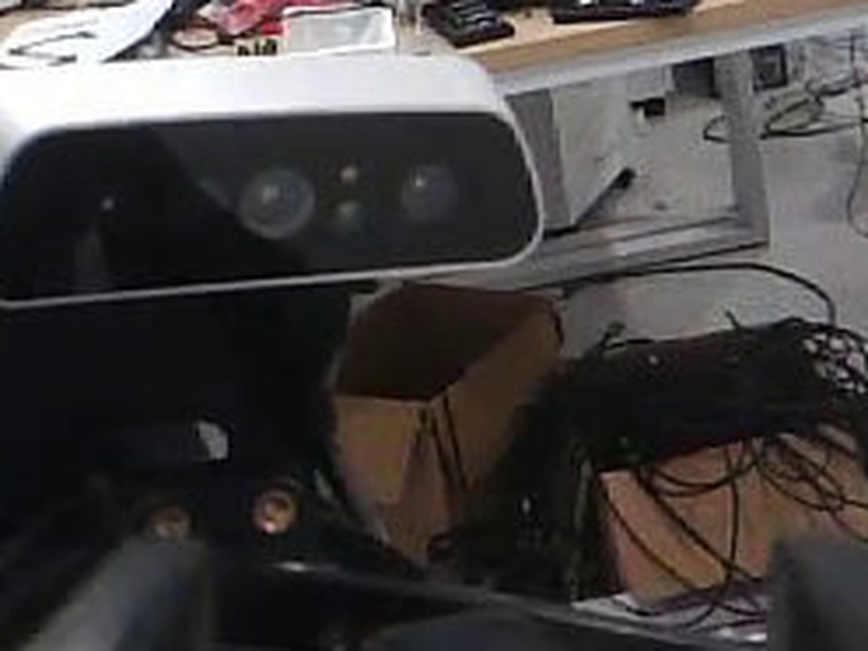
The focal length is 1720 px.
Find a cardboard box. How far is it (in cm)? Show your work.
Position in the image: (677, 516)
Endpoints: (724, 450), (753, 577)
Apparent size = √((753 − 724)² + (577 − 450)²) = 130 px
True size ≈ 14.7 cm
Depth = focal length × true size / apparent size = 1720 × 14.7 / 130 = 194.5 cm
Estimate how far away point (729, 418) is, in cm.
209.8
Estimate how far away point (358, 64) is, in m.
0.23
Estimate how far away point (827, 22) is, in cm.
182.4
